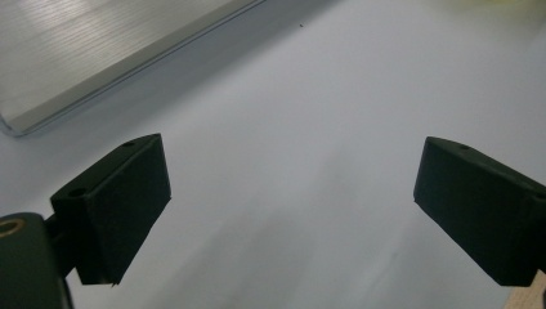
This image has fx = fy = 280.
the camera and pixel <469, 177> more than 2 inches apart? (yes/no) Yes.
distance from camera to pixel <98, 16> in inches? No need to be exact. 8 inches.
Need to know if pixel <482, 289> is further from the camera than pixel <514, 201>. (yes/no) Yes.
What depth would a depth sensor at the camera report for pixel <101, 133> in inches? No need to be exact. 7 inches.
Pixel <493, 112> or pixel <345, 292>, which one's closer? Pixel <345, 292>.
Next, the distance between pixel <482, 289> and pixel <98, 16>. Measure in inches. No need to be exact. 11 inches.
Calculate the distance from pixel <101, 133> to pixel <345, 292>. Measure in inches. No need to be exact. 6 inches.
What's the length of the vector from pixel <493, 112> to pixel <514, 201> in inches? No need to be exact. 6 inches.
